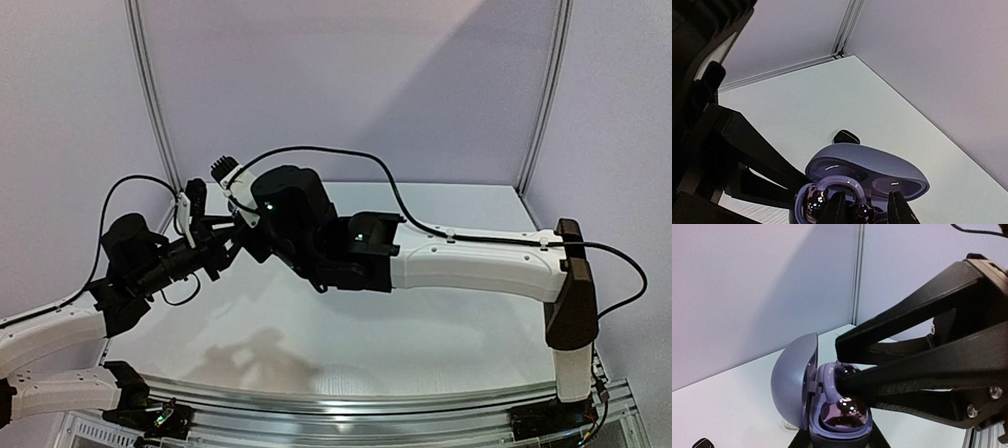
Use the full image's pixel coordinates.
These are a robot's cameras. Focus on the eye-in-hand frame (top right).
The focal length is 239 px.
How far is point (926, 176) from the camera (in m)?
0.504
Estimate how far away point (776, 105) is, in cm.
51.2
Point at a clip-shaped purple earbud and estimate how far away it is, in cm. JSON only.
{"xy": [838, 180], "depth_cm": 9.6}
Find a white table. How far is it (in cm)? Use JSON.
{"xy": [814, 108], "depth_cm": 54.9}
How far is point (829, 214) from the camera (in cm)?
7.4
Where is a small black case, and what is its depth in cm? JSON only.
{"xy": [846, 136], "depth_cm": 49.5}
